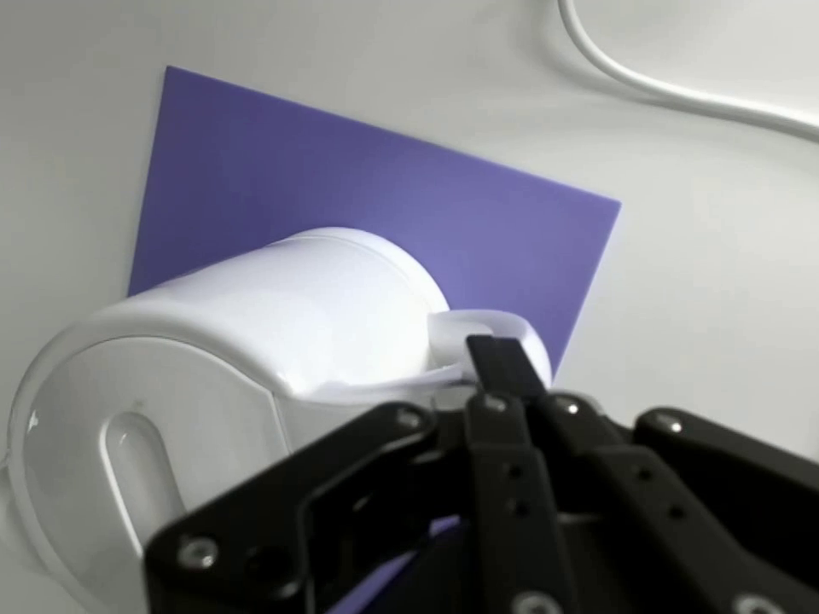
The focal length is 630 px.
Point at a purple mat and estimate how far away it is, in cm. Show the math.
Location: (363, 162)
Opposite edges: (147, 180), (600, 259)
Span in pixels = sqrt((600 - 147)^2 + (259 - 180)^2) = 460 px
True span: about 26.4 cm
Depth = focal length * true span / span in pixels = 630 * 26.4 / 460 = 36.2 cm
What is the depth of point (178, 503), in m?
0.193
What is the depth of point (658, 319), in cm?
32.1
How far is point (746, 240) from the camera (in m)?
0.302
